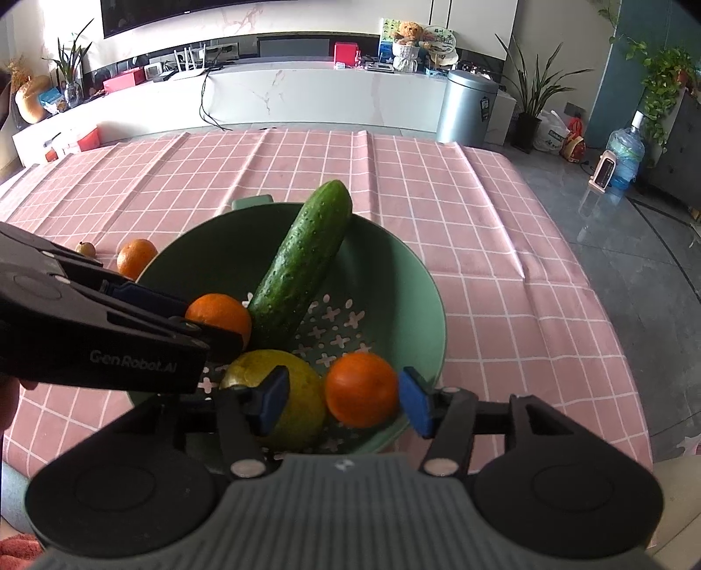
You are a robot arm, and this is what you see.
Relative to the camera, point (446, 22) sits at a depth of 1232 millimetres.
From the camera's viewpoint, the farther of point (378, 311) and point (524, 131) is point (524, 131).
Point (147, 54) sits 1293 millimetres from the camera.
Between point (148, 415) and point (492, 390), the one closer to the camera is point (148, 415).
The range from the camera to point (86, 358) is 66 millimetres.
